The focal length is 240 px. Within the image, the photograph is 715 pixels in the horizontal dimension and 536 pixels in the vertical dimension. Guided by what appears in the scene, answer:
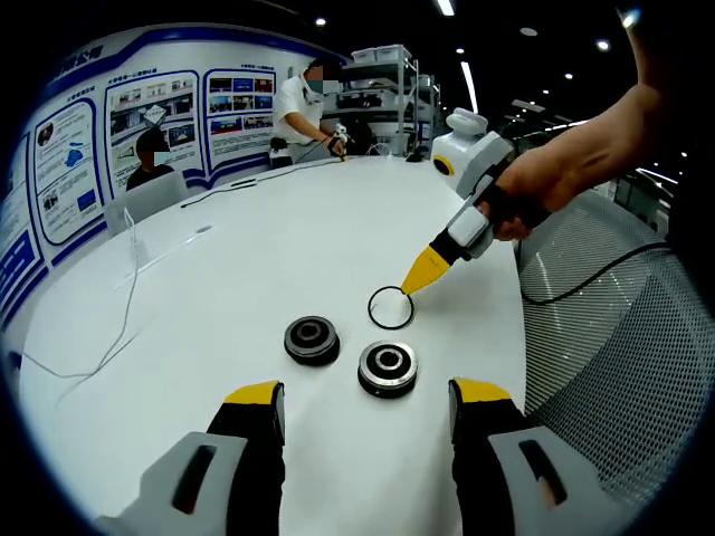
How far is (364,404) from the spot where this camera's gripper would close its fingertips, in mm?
44

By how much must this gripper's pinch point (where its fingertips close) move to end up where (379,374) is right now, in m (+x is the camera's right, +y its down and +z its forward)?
(0.008, 0.009, 0.032)

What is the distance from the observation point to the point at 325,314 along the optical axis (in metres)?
0.22

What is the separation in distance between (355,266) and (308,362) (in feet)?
0.51

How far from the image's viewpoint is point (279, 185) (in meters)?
0.77

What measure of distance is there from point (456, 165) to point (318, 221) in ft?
0.97

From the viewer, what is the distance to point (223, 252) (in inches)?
13.37

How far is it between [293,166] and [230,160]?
1279 millimetres

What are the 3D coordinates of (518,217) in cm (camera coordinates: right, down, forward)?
(15.4, -5.6, 19.2)

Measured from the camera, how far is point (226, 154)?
6.080 feet

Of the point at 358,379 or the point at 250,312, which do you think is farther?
the point at 250,312

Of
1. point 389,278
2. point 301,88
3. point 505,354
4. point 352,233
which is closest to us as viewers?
point 505,354

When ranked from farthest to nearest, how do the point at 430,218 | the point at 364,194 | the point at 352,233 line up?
1. the point at 364,194
2. the point at 430,218
3. the point at 352,233

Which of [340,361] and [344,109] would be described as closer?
[340,361]

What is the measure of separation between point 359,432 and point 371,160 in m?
1.49

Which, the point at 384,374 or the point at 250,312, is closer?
the point at 384,374

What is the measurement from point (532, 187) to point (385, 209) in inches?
13.67

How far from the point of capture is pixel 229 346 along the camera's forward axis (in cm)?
18.4

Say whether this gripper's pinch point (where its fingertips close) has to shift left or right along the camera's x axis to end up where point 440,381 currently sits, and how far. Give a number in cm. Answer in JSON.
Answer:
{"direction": "right", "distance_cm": 5.6}

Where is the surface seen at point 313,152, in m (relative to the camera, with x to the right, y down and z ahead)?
(-0.340, -0.839, 1.455)

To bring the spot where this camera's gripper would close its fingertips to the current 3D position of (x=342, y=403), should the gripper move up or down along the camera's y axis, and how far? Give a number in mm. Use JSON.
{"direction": "down", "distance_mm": 32}

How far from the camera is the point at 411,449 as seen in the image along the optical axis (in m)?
0.12

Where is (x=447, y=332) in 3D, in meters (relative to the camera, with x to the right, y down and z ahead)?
(0.077, 0.053, 0.201)

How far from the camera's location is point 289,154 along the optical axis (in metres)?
1.41

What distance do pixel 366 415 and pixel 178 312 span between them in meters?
0.24

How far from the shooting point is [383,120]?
2369mm

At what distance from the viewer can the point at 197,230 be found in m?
0.44
